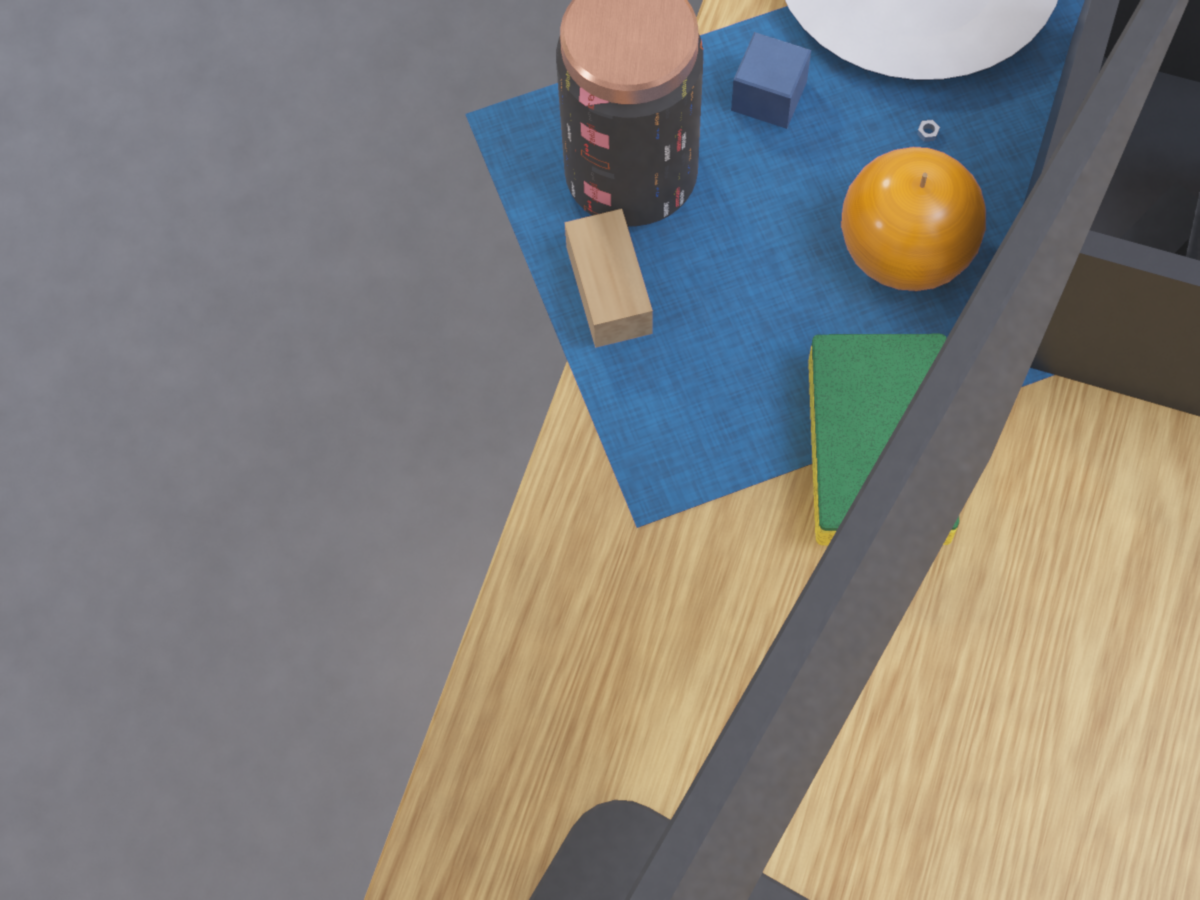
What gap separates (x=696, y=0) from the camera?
2059 mm

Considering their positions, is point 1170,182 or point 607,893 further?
point 1170,182

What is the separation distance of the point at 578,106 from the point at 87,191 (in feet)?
3.931

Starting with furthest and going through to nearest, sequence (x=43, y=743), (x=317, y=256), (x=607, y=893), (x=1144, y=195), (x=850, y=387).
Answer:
1. (x=317, y=256)
2. (x=43, y=743)
3. (x=1144, y=195)
4. (x=850, y=387)
5. (x=607, y=893)

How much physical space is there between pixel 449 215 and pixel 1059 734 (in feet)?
3.901

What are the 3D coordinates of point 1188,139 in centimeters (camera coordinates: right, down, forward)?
(30.6, -16.2, 101.0)

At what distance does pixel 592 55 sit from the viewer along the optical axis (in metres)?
0.889

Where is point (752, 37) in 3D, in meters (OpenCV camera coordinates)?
(0.079, -0.214, 1.007)

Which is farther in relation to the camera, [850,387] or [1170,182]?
[1170,182]

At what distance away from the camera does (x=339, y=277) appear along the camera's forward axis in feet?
6.368

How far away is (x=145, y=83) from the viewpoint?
203.4cm

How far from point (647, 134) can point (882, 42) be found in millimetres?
184

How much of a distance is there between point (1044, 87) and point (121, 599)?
1.094 meters

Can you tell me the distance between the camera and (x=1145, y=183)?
1.001 meters

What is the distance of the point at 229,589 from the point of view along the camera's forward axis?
5.962ft

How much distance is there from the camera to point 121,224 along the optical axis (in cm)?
197.0

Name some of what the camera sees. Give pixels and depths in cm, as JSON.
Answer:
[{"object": "nut", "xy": [930, 126], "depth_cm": 101.7}, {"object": "block", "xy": [608, 278], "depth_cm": 96.1}]

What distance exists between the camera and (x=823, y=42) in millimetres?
1024
